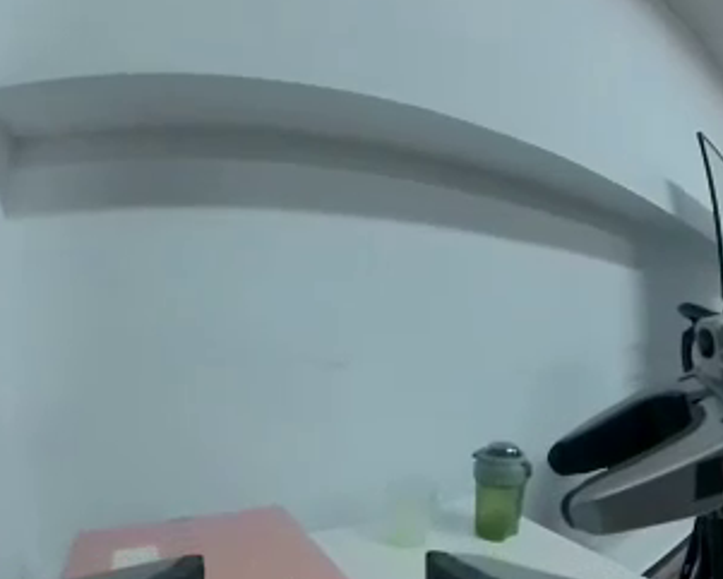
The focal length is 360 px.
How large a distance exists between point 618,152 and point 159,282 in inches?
44.70

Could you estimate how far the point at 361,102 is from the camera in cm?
60.3

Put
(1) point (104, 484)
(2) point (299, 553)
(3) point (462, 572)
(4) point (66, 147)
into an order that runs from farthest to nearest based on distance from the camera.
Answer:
(4) point (66, 147) → (1) point (104, 484) → (2) point (299, 553) → (3) point (462, 572)

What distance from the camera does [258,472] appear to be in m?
0.57

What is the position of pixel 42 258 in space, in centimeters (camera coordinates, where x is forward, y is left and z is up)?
(48.5, 52.4, 8.2)

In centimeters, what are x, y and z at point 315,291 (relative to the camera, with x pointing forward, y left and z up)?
(67.0, 8.3, -0.3)

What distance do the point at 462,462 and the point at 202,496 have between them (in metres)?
0.56

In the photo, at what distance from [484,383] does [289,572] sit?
2.026 ft

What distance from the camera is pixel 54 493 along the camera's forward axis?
0.41m

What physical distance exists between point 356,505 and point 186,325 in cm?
47.9

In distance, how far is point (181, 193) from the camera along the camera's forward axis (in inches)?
23.61

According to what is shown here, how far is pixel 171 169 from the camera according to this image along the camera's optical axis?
600mm

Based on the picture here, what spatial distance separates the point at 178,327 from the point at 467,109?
0.65 metres

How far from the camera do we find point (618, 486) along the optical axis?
0.458 ft

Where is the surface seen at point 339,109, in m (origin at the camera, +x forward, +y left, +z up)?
(0.620, 0.032, 0.311)

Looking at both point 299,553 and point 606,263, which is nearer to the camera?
point 299,553

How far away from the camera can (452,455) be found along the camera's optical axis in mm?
743

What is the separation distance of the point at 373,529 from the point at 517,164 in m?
0.83

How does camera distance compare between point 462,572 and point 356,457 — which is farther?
point 356,457

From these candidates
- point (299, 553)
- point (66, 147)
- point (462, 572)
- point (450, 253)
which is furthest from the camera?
point (450, 253)

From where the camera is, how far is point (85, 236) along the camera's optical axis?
0.52 m

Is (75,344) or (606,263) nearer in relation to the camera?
(75,344)

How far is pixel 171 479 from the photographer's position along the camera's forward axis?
1.662 feet
